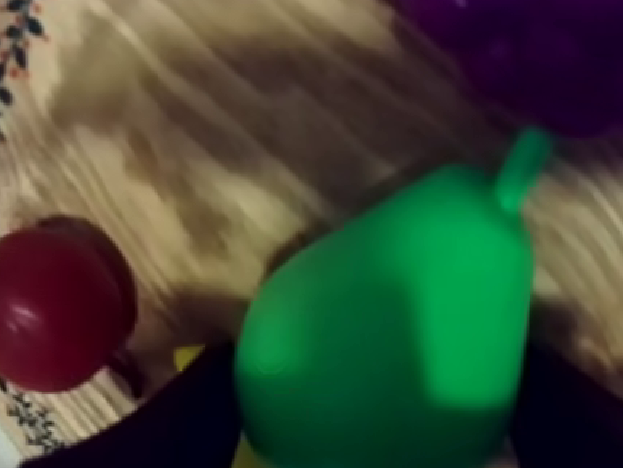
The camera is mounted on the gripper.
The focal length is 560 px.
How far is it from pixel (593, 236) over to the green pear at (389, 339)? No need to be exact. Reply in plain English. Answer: I get 3 inches.
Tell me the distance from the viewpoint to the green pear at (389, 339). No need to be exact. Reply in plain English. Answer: That's 4 inches.
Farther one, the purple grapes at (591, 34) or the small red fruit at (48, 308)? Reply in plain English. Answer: That's the small red fruit.
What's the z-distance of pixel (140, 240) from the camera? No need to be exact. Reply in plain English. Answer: Somewhere near 7 inches.
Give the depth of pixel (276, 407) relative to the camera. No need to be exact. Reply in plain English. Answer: Approximately 5 inches.
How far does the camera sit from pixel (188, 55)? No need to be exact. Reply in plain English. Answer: 6 inches from the camera.
